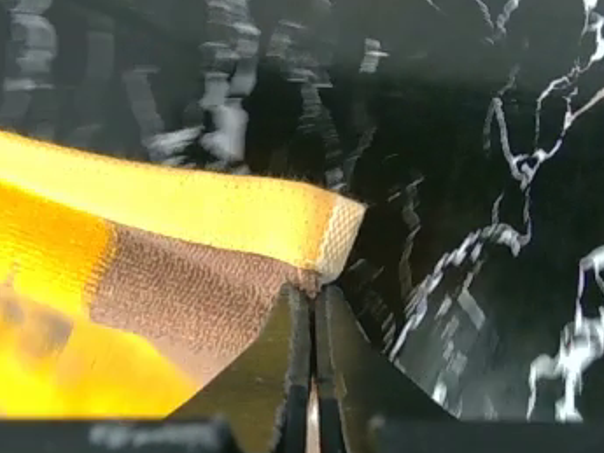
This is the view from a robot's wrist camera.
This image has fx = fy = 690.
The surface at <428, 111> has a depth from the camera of 12.5in.
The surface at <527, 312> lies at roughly 11.9in from the camera.
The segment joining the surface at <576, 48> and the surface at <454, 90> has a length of 2.2in.
